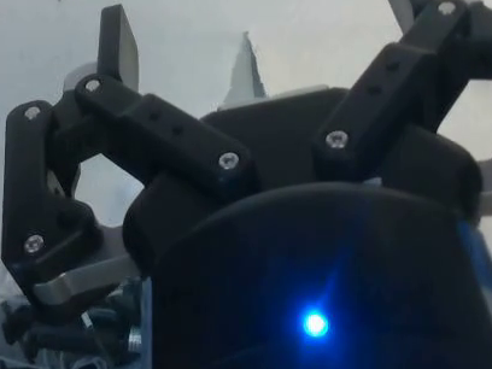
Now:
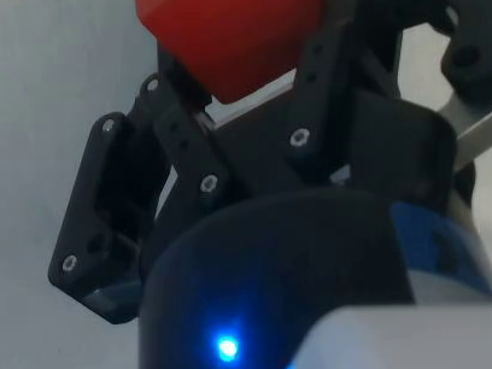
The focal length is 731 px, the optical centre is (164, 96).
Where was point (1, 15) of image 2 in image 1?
out of view
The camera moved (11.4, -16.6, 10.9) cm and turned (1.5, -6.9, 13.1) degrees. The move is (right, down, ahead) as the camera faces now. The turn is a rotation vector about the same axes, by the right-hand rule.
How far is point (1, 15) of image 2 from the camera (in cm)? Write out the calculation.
Same point in image 1: out of view, so can't triangulate
Depth by eye ≈ 37.6 cm
